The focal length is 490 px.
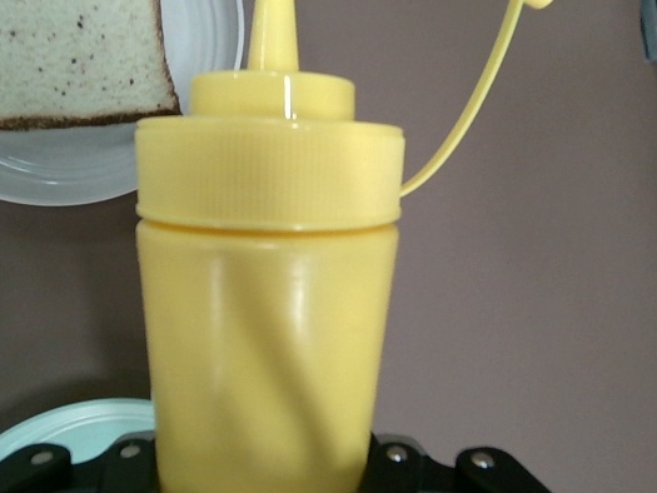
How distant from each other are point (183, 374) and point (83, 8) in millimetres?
246

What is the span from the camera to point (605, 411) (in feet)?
1.29

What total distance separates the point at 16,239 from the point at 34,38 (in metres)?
0.11

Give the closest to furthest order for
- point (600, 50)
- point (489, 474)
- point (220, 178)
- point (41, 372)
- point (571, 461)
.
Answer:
point (220, 178)
point (489, 474)
point (41, 372)
point (600, 50)
point (571, 461)

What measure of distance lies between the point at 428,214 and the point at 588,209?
0.13m

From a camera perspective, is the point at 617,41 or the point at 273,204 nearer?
the point at 273,204

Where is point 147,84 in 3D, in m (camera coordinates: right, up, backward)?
(-0.101, 0.090, -0.261)

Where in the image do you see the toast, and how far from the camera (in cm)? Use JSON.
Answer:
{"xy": [55, 34], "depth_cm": 24.6}

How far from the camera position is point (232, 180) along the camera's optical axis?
72 millimetres

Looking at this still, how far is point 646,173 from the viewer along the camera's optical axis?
385 mm

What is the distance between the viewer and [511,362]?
36.5 centimetres

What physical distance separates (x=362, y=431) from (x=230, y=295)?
0.04 m

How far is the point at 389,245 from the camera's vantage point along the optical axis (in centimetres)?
8.9

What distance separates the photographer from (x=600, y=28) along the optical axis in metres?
0.36

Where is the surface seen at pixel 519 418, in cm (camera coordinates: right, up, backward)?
(14.4, -12.9, -37.1)

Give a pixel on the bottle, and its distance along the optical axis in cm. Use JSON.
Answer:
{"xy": [268, 309], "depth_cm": 7.8}

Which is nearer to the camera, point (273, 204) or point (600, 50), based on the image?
point (273, 204)

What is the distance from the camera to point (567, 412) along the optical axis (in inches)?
15.09

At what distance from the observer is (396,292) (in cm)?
33.4
